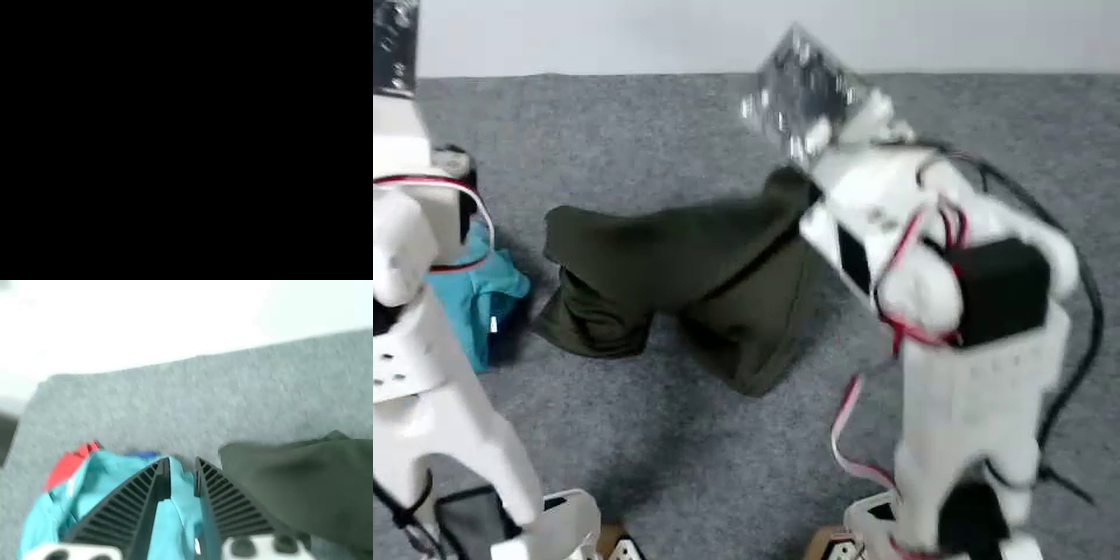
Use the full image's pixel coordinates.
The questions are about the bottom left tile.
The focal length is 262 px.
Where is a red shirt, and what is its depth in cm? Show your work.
Pixel: (67, 465)
Edge pixels: (42, 489), (92, 441)
Size in pixels = sqrt((92 - 42)^2 + (489 - 441)^2) = 69 px
Actual size ≈ 11.6 cm
Distance = focal length * actual size / size in pixels = 262 * 11.6 / 69 = 44.0 cm
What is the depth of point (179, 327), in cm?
47.1
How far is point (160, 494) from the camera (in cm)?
12.1
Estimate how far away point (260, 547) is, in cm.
7.3
